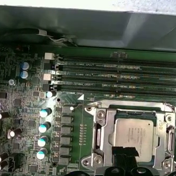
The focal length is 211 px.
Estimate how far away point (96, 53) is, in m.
0.219
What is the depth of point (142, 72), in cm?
21.7
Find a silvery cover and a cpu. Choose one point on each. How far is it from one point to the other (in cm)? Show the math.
Silvery cover: pixel (169, 131), depth ~ 20.9 cm
Cpu: pixel (133, 132), depth ~ 20.7 cm
Difference in the image plane ~ 3.6 cm
Depth difference = 20.9 - 20.7 = 0.2 cm
Straight-line distance = sqrt(difference in the image plane**2 + depth difference**2) = sqrt(3.6**2 + 0.2**2) = 3.6 cm
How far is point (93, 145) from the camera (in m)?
0.207
